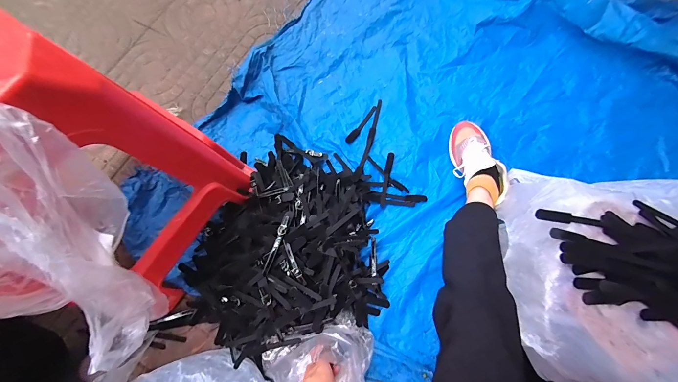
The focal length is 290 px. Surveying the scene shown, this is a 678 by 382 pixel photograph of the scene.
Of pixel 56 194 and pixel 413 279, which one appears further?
pixel 413 279

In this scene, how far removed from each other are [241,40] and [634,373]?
3.776 ft

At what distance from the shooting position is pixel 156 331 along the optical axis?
0.666m

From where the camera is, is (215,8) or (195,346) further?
(215,8)

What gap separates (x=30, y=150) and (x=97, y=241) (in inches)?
5.90

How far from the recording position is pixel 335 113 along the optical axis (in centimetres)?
82.8

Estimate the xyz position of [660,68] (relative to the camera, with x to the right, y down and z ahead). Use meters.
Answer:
(0.929, -0.353, 0.841)

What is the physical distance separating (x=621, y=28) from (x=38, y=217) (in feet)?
4.285

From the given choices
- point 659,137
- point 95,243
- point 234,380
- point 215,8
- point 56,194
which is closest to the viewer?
point 56,194

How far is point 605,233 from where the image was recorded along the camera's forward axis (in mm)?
464

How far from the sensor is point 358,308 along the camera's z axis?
66.2cm

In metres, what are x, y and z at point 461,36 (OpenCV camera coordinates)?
(0.368, -0.464, 0.873)

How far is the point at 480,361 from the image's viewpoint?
0.393m

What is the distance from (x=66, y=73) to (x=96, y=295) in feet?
0.925

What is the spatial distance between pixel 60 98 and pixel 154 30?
2.583 ft

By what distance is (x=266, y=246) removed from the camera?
60.9 centimetres

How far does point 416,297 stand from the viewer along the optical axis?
0.681 metres

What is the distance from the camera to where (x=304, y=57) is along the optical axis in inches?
34.72

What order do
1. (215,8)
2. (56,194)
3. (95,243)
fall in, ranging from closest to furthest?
1. (56,194)
2. (95,243)
3. (215,8)

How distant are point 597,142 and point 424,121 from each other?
47.7cm

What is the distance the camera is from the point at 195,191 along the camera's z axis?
55.6 cm

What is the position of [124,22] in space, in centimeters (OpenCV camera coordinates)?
(-70.0, -55.0, 94.7)

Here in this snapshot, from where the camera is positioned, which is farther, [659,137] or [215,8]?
[215,8]
